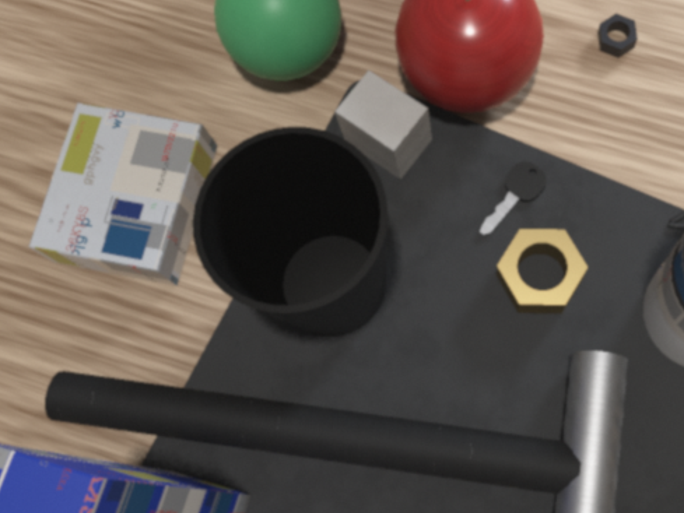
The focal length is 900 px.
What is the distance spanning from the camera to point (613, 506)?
39.8 cm

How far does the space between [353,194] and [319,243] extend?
6.5 cm

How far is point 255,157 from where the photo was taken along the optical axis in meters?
0.388

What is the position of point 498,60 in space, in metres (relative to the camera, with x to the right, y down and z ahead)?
(0.075, -0.094, 0.428)

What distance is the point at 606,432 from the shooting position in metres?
0.402

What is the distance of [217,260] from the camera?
0.380 metres

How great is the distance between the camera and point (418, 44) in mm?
436

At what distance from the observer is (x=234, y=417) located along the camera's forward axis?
0.431m

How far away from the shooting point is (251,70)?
479 mm

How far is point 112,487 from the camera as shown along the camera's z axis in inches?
11.16

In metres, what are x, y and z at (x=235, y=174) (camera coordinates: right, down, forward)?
(-0.045, -0.035, 0.389)

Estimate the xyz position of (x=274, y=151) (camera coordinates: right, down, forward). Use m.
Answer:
(-0.028, -0.045, 0.390)

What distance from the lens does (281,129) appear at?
1.244ft
